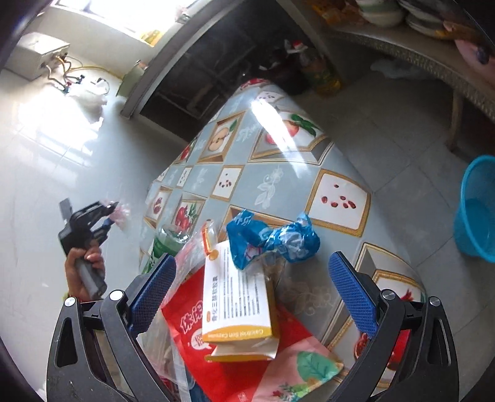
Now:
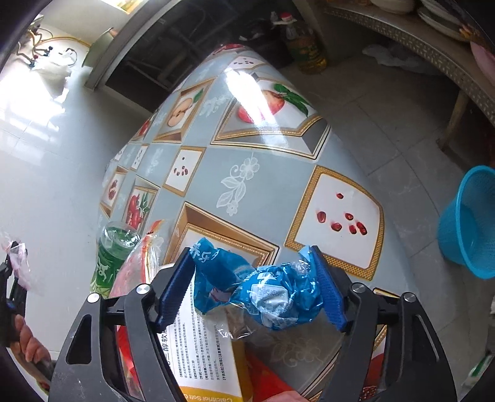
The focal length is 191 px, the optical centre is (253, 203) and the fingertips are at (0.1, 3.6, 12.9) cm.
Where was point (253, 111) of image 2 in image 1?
[276, 136]
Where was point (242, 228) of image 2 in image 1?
[273, 215]
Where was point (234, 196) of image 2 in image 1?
[267, 196]
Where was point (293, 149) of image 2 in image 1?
[305, 160]
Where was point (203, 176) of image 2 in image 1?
[243, 185]
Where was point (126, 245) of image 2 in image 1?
[179, 241]
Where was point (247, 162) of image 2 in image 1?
[275, 171]
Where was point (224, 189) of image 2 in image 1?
[260, 192]
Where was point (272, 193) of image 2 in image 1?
[292, 190]
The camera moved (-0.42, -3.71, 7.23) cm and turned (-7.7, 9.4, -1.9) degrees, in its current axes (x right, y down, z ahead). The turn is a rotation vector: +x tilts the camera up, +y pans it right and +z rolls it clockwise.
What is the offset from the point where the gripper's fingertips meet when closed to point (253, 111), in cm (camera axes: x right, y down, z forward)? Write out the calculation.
Same point in image 1: (276, 136)
Lens distortion: small
With the camera's turn undone = (276, 136) rotated by (7.7, -9.4, 1.9) degrees = (248, 106)
Disparity in x = 248 − 253 = -5 px, too small to triangulate
Depth ≈ 19.3 cm
Right of the camera ≈ 0.0 cm
Down from the camera ≈ -10.1 cm
From the fingertips = (right, down, depth) − fingertips = (0.0, -10.1, 19.3) − (0.1, 3.6, 12.9) = (-0.1, -13.7, 6.4) cm
If I closed now, would that point be between the fingertips? no
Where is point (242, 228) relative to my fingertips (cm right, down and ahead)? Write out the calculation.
Same point in image 1: (273, 215)
Lens distortion: small
With the camera's turn undone = (273, 215) rotated by (7.7, -9.4, 1.9) degrees = (242, 189)
Disparity in y = 189 − 228 = -39 px
Pixels from centre = 189 − 203 = -14 px
Depth = (focal length × move down − pixels from centre × move ahead) / disparity = (191 × (-3.71) − (-14) × 7.23) / (-39) = (-708.61 − (-101.22)) / (-39) = -607.39 / (-39) = 15.6 cm
Right of the camera = (x − centre x) × depth / focal length = (242 − 253) × 15.6 / 191 = -0.9 cm
Down from the camera = (y − centre y) × depth / focal length = (228 − 203) × 15.6 / 191 = 2.0 cm
From the fingertips = (right, down, depth) − fingertips = (-0.9, 2.0, 15.6) − (0.1, 3.6, 12.9) = (-1.0, -1.6, 2.7) cm
If I closed now, would that point be between the fingertips? no
